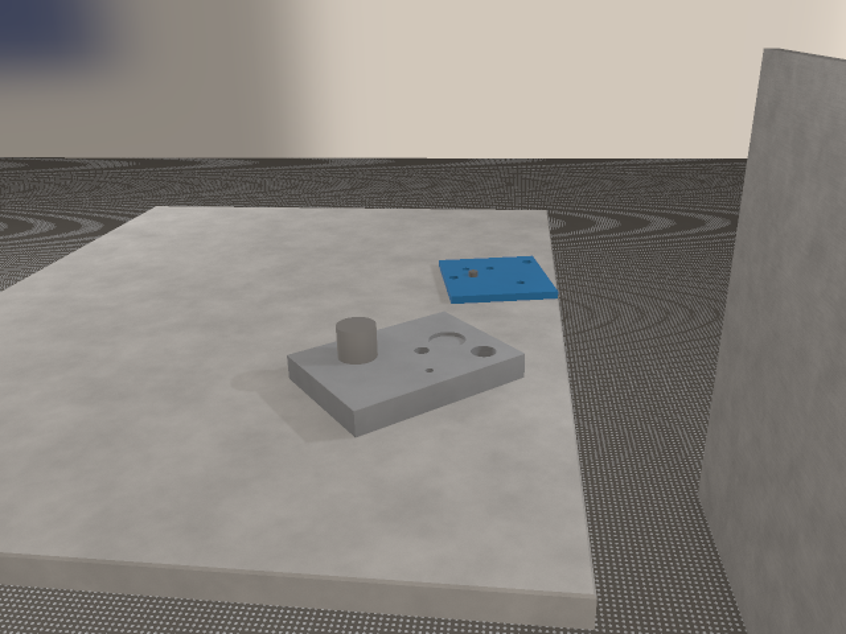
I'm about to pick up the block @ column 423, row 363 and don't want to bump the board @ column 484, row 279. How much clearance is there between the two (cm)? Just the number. 9
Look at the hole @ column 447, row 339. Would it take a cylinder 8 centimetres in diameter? No
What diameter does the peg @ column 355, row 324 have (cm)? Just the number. 4
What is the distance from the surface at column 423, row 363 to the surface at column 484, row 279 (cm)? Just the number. 30
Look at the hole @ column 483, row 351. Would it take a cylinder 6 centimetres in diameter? No
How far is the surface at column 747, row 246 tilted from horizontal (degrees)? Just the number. 90
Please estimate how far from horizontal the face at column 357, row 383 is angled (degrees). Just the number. 0
